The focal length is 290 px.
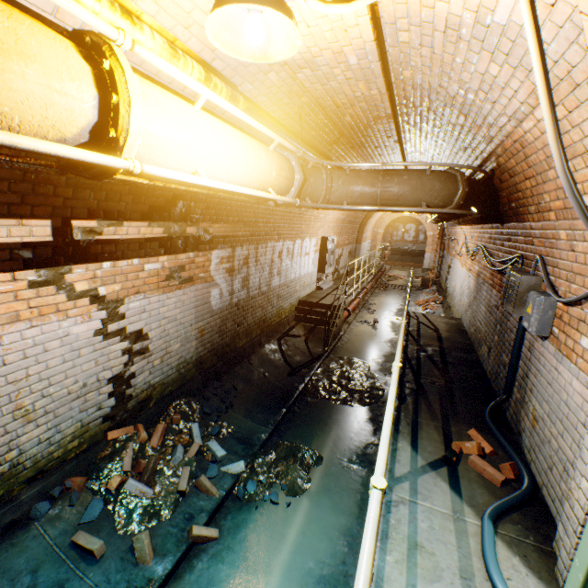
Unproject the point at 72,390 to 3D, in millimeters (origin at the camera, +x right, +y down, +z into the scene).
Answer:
(-2376, 1038, 3148)

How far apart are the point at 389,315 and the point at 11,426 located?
10.8 m

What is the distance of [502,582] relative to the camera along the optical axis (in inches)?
77.1

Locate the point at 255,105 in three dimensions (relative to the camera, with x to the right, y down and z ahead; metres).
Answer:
(-0.44, -2.20, 3.42)

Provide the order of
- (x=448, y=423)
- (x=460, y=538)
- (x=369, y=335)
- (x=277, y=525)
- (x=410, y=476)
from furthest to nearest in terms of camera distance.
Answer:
(x=369, y=335) → (x=448, y=423) → (x=277, y=525) → (x=410, y=476) → (x=460, y=538)

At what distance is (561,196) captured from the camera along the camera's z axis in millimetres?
2514

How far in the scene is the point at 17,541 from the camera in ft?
8.64

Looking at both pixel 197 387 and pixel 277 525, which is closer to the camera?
pixel 277 525

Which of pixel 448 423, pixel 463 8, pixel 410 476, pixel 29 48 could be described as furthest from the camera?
pixel 448 423

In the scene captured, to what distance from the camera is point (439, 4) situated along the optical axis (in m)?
1.87

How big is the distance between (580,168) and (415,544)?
3033 millimetres

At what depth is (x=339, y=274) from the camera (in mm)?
13922

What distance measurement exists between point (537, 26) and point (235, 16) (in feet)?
4.55

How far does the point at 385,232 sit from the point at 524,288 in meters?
34.4

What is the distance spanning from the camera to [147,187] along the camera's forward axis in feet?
11.0

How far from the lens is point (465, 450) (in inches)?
125

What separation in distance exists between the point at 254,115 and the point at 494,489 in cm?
423

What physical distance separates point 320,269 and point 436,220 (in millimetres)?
4096

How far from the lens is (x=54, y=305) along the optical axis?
2859 mm

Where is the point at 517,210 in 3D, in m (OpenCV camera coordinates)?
(2.81, -1.04, 3.69)

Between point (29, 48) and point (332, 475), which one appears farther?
point (332, 475)

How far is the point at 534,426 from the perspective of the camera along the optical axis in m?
3.06

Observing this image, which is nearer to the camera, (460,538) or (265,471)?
(460,538)
